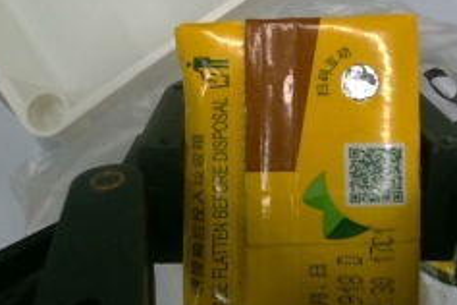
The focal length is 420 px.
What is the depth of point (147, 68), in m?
0.175
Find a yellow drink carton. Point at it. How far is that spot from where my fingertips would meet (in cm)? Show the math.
Where the fingertips would meet: at (296, 120), depth ≈ 11.2 cm
Yellow drink carton: at (299, 172), depth ≈ 7.5 cm
Forward = object depth - fingertip depth = 7.5 - 11.2 = -3.7 cm
Right of the fingertips ≈ -0.2 cm
Down from the fingertips ≈ 0.7 cm
Straight-line distance = √(forward² + right² + down²) = √((-3.7)² + (-0.2)² + 0.7²) = 3.8 cm
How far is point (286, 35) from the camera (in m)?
0.076
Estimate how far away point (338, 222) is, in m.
0.075
